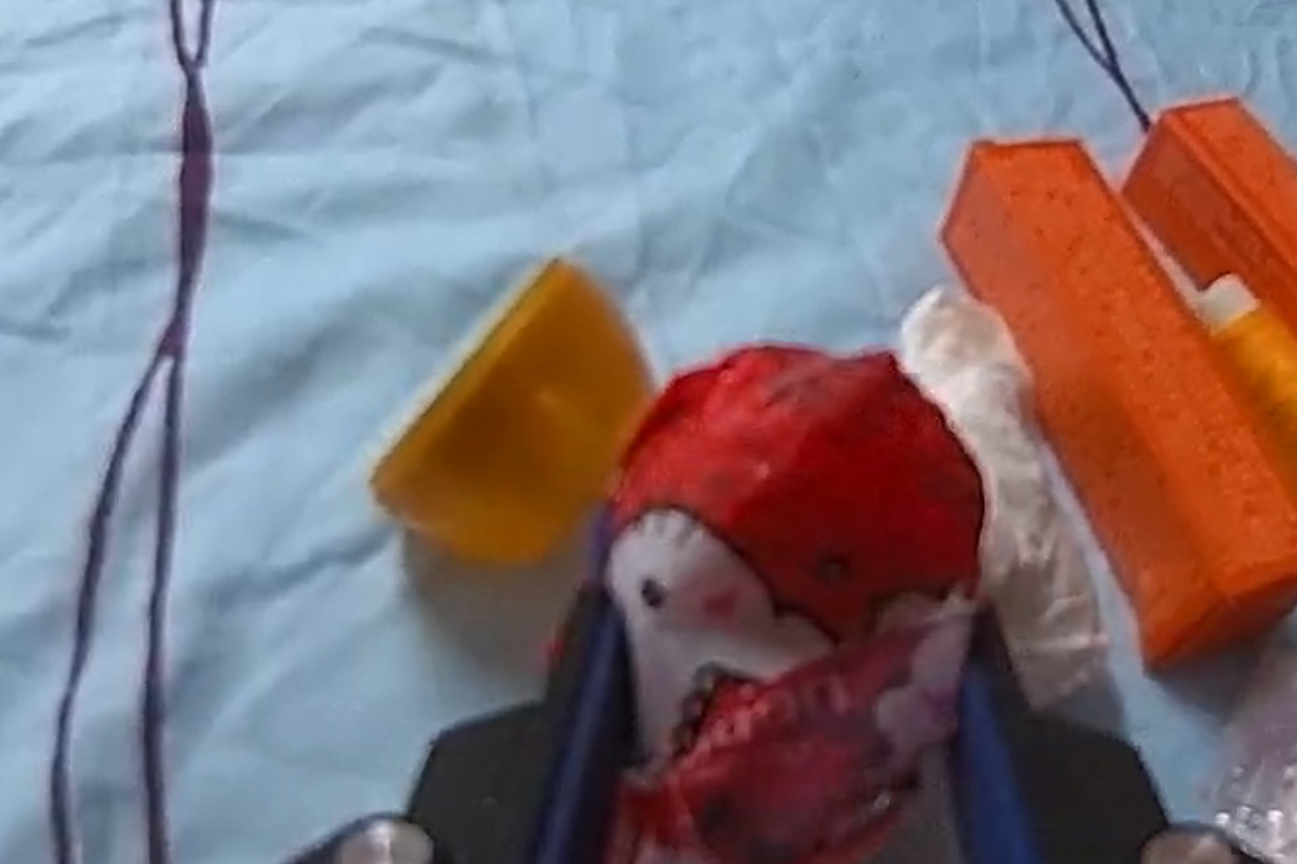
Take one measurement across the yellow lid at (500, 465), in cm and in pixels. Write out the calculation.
True size ≈ 4.0 cm
Edges: (430, 551), (626, 316)
Apparent size = √((626 - 430)² + (551 - 316)²) = 306 px
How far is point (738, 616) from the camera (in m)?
0.10
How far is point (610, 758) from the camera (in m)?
0.10
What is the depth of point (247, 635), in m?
0.14
